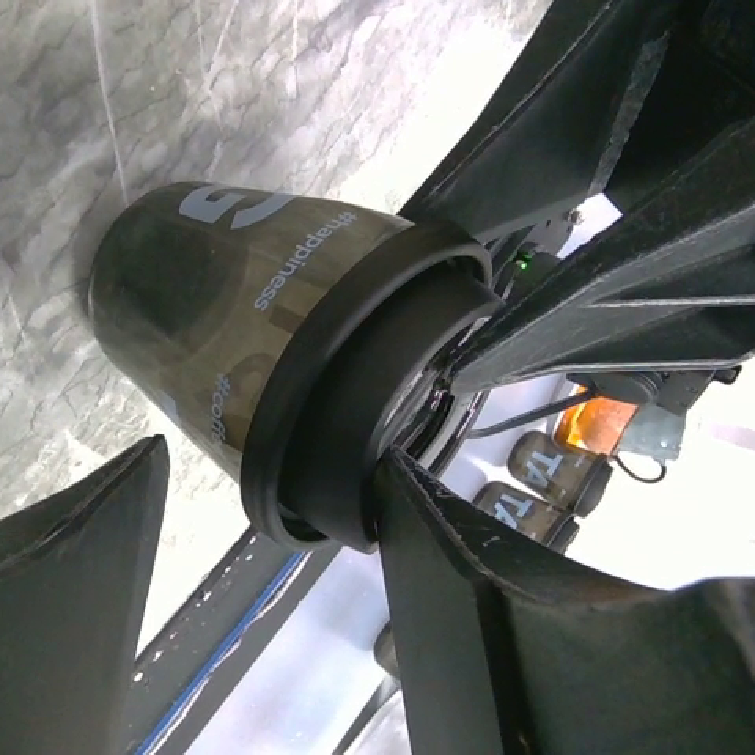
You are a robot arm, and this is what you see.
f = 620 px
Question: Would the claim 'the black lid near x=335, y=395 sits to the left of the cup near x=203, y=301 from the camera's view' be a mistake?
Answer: yes

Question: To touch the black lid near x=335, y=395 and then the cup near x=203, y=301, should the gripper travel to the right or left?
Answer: left

